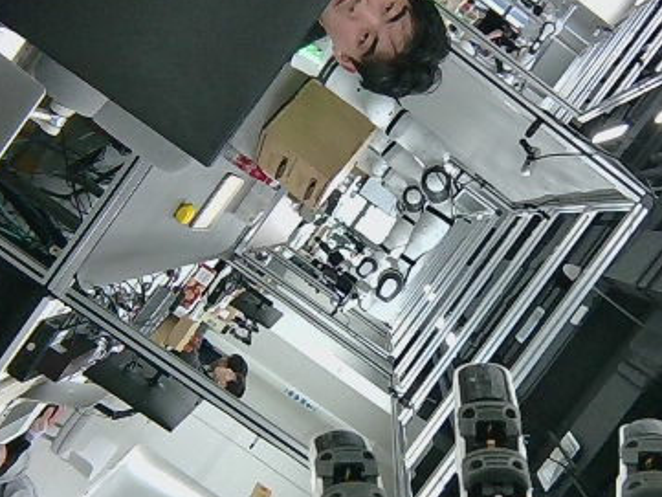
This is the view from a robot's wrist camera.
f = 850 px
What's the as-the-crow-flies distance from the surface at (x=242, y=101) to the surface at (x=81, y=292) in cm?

177.7 cm

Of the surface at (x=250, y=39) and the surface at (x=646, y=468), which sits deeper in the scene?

the surface at (x=250, y=39)

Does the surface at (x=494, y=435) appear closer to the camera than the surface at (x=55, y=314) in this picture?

yes

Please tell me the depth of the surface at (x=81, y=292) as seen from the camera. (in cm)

248.9 cm

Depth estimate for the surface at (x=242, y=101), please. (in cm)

84.3 cm

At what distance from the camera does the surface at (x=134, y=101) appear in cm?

86.0 cm

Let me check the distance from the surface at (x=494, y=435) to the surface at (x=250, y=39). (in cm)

66.2 cm

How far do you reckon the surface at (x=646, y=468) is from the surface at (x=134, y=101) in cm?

71.1 cm

